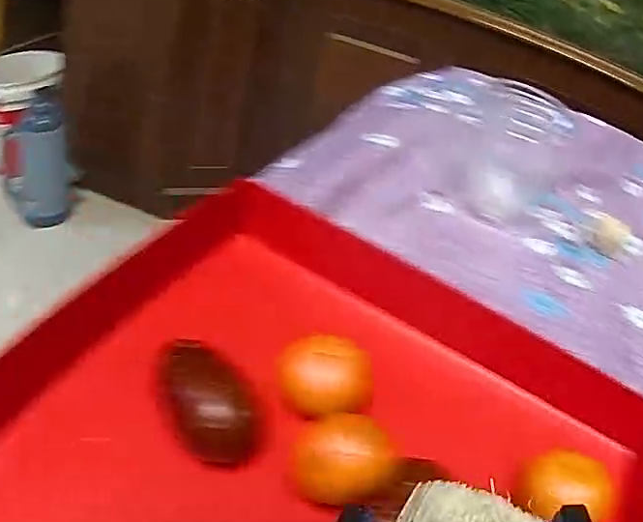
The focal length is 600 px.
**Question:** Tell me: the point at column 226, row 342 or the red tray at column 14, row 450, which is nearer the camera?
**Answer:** the red tray at column 14, row 450

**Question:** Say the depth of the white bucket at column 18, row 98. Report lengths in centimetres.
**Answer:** 149.2cm

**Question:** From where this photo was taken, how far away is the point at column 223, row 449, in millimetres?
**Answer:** 193mm

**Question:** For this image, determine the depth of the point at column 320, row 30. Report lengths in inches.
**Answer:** 54.1in

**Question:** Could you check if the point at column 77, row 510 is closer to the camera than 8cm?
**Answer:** no

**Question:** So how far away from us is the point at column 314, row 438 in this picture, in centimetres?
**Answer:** 18.8cm

